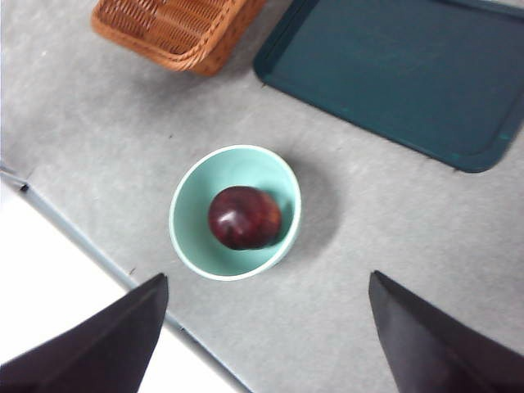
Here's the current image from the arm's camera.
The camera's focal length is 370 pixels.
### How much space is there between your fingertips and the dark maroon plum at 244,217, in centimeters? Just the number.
18.3

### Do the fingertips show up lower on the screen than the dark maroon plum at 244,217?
yes

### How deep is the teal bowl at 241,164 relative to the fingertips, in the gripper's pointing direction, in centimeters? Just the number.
23.3

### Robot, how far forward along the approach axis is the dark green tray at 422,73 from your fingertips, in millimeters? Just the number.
266

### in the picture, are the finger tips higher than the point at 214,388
yes

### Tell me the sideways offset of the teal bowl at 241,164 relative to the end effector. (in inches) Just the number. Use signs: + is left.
+1.0

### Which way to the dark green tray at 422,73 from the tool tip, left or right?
right

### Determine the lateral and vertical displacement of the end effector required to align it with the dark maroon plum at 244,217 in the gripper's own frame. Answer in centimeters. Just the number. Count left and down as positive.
(+2.1, +5.5)

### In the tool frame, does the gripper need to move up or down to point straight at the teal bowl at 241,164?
down

